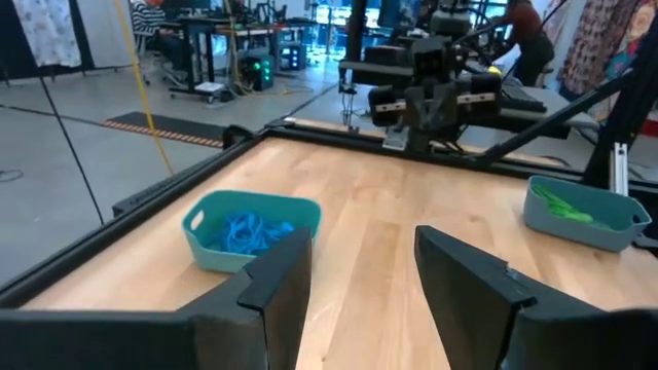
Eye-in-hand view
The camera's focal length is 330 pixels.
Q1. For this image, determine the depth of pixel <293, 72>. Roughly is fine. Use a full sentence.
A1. Pixel <293, 72> lies at roughly 572 cm from the camera.

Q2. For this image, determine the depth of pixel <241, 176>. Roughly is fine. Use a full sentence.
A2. Pixel <241, 176> lies at roughly 62 cm from the camera.

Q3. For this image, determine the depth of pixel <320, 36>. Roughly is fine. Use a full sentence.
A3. Pixel <320, 36> lies at roughly 543 cm from the camera.

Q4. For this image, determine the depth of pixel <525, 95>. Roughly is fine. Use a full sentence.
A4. Pixel <525, 95> lies at roughly 106 cm from the camera.

